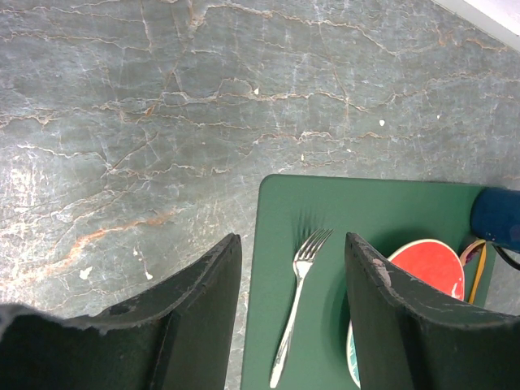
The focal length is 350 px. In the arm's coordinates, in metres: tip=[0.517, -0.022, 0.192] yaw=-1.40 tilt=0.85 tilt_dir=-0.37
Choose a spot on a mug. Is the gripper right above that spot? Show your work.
Mug: at (514, 215)
Spot straight below the gripper: (188, 186)
Error right in the picture ~ 0.412 m
Error up in the picture ~ -0.068 m
Picture right, in the arm's axes = (cos(yaw), sin(yaw)) = (cos(-1.40), sin(-1.40)) = (0.170, -0.985)
Picture up, in the arm's axes = (-sin(yaw), cos(yaw)) = (0.985, 0.170)
Move = error right * picture right + error up * picture up = 0.412 * (0.170, -0.985) + (-0.068) * (0.985, 0.170) = (0.003, -0.417) m
Target = tip + move = (0.517, -0.022) + (0.003, -0.417) = (0.520, -0.439) m
Distance to move = sqrt(0.003**2 + (-0.417)**2) = 0.417 m
Lined up (within 0.02 m)? 0.417 >= 0.02, so no
